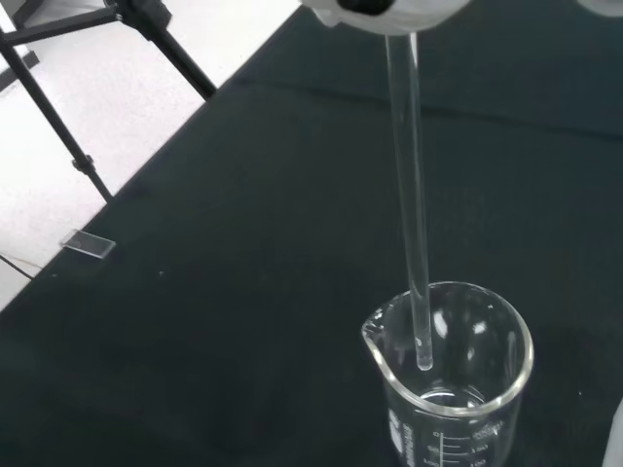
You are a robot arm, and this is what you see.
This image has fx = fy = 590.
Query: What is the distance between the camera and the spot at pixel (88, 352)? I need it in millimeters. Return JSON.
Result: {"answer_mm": 410}
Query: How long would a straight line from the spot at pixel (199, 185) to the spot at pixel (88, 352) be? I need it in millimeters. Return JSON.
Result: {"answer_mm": 171}
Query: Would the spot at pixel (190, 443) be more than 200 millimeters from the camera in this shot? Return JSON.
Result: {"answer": true}
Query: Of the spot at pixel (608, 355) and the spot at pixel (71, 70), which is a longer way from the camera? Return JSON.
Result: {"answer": "spot at pixel (71, 70)"}
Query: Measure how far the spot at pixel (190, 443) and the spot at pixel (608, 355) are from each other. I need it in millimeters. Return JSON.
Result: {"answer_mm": 250}
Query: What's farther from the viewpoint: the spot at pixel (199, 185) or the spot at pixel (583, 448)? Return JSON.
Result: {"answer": "spot at pixel (199, 185)"}
